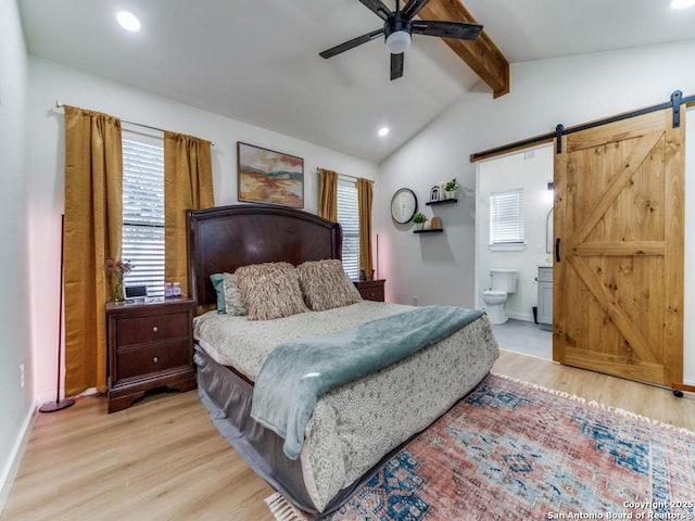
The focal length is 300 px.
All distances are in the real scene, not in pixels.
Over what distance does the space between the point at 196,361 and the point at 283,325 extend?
983 mm

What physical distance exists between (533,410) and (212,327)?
2460mm

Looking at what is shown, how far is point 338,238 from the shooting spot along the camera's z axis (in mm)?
3949

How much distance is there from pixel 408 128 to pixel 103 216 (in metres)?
3.70

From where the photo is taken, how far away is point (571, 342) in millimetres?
2980

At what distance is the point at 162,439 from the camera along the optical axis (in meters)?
1.88

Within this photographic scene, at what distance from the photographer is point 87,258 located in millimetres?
2346

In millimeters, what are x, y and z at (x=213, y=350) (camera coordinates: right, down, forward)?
(-1005, 671, 2213)

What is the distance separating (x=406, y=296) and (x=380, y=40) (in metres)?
3.24

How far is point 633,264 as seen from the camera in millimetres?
2639

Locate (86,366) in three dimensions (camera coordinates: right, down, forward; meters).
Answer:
(-2.09, 0.85, 2.36)

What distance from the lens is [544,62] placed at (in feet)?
10.3

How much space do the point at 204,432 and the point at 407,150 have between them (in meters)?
4.22

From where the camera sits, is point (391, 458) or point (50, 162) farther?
point (50, 162)

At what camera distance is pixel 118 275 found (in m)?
2.42

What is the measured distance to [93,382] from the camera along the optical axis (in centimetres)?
240

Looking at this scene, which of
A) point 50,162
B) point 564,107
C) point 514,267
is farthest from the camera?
point 514,267

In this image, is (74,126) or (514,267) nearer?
(74,126)

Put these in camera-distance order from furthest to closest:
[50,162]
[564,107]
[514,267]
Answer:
[514,267], [564,107], [50,162]

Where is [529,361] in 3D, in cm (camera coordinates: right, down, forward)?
(191, 107, 310)

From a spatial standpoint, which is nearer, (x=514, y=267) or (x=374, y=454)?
(x=374, y=454)

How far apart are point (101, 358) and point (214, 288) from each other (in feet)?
3.21

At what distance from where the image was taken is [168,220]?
8.95ft
